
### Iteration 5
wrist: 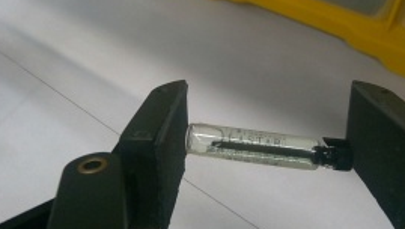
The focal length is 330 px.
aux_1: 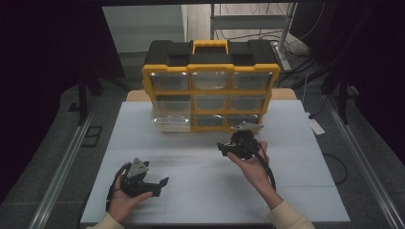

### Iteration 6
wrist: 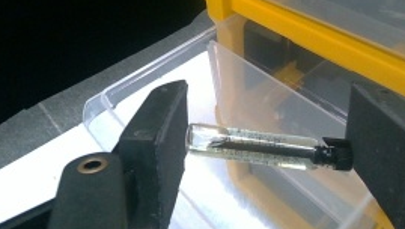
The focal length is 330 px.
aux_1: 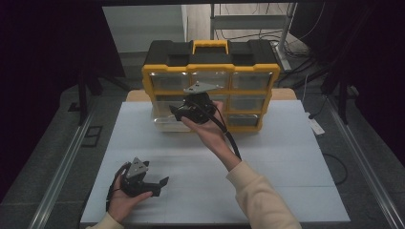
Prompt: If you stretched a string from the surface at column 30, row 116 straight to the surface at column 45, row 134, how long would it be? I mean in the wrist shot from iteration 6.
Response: 16.2 cm

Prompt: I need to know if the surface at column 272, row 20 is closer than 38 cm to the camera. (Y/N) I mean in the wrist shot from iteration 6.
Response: Y

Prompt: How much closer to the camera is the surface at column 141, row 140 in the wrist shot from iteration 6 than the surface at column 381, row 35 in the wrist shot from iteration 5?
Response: 11.4 cm

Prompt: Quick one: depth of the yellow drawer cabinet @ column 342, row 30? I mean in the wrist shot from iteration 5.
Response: 20.0 cm

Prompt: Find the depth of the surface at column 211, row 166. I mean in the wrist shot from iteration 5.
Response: 20.0 cm

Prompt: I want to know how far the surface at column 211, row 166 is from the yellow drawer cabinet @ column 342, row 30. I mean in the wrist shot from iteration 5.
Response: 12.0 cm

